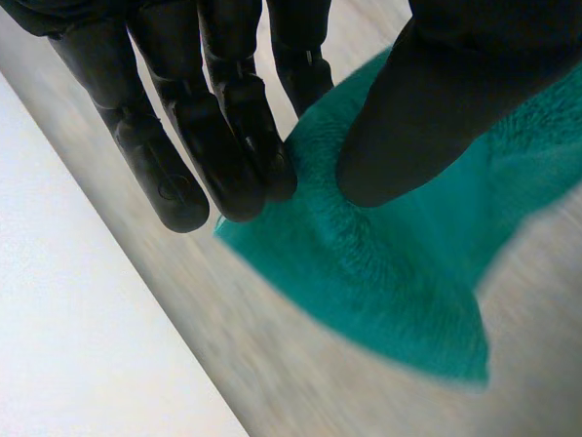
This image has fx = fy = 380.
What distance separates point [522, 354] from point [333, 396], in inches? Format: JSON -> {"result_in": 10.4}
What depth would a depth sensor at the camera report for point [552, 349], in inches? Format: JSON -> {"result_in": 19.9}
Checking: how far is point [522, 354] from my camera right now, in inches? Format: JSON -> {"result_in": 20.1}
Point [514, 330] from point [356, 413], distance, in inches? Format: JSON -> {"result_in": 9.7}
